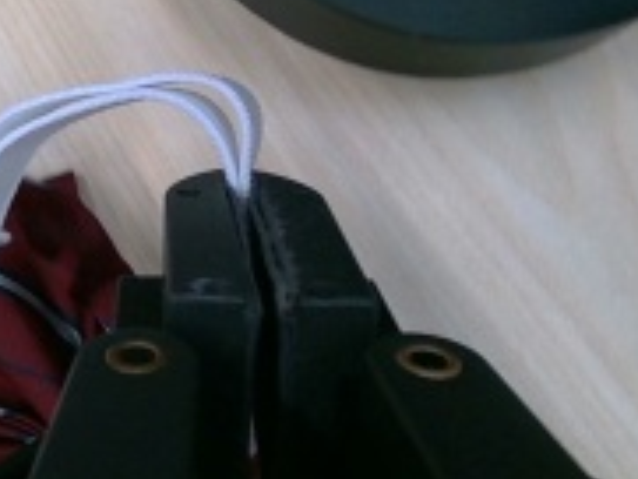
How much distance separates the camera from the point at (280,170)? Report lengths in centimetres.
18.1 centimetres

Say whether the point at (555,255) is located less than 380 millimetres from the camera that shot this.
Yep

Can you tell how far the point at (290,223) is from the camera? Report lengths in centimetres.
9.3 centimetres

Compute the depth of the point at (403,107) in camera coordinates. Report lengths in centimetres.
18.7 centimetres

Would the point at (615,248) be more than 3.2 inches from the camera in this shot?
Yep

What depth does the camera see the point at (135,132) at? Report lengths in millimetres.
175 millimetres

